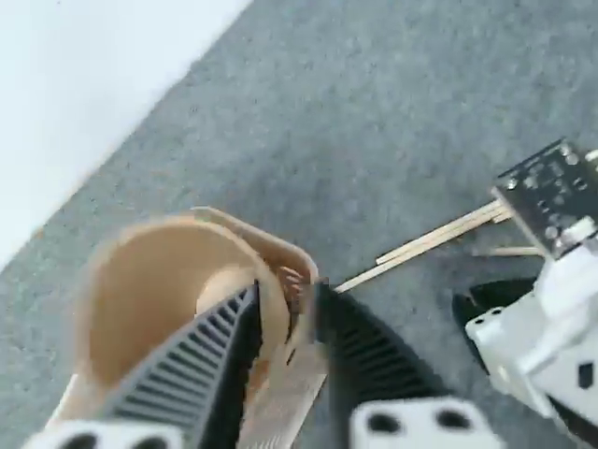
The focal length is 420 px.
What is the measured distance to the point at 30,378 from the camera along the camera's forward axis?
35.3 centimetres

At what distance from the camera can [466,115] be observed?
0.346 m

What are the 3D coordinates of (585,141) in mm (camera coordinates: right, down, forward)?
(221, -65, 323)

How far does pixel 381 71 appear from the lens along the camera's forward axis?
374 mm

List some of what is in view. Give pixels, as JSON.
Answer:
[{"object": "paper cup", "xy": [159, 282]}]

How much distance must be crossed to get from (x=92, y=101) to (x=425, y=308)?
347mm

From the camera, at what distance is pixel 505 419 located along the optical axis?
0.930 ft

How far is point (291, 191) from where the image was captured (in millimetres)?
357

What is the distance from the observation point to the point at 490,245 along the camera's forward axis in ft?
1.041

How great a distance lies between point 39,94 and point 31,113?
18mm

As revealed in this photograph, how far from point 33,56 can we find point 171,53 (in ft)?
0.412

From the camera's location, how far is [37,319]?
368 mm

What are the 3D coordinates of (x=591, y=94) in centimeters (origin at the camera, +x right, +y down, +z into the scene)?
(23.3, -10.3, 33.2)

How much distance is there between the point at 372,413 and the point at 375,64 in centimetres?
35.6

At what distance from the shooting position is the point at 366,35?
0.388 meters
